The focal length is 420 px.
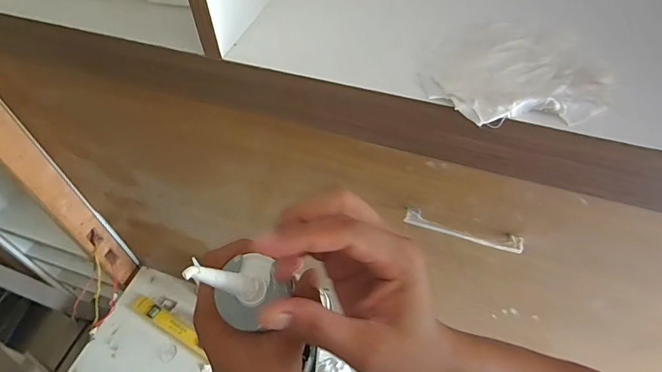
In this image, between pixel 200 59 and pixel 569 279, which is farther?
pixel 569 279

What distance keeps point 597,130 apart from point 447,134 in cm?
38.1

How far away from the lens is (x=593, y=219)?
581 mm

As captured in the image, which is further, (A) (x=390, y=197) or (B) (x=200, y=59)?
(A) (x=390, y=197)

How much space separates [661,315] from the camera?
71.2 centimetres

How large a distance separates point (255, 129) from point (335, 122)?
0.253 metres

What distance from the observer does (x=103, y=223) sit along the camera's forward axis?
1315 millimetres

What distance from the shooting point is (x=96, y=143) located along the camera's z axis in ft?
2.953

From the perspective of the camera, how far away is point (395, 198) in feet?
2.314

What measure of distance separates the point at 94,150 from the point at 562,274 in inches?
38.74

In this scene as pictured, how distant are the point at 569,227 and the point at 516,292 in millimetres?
245

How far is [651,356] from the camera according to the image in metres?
0.789

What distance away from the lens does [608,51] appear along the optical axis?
1.917 ft

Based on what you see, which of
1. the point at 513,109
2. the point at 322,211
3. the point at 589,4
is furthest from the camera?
the point at 589,4

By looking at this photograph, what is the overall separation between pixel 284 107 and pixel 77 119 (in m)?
0.580

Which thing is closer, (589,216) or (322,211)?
(322,211)

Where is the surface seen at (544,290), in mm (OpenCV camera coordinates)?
(396, 195, 772)

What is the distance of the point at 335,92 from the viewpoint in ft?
1.474

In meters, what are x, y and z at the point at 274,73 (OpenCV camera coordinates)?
(-0.063, -0.125, 0.464)

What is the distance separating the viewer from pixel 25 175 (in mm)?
1014

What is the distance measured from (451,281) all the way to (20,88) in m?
0.945

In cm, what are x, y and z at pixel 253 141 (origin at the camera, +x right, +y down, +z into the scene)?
(-13.6, -7.8, 72.3)

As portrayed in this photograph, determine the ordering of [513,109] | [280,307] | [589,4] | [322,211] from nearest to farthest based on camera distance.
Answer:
1. [280,307]
2. [322,211]
3. [513,109]
4. [589,4]
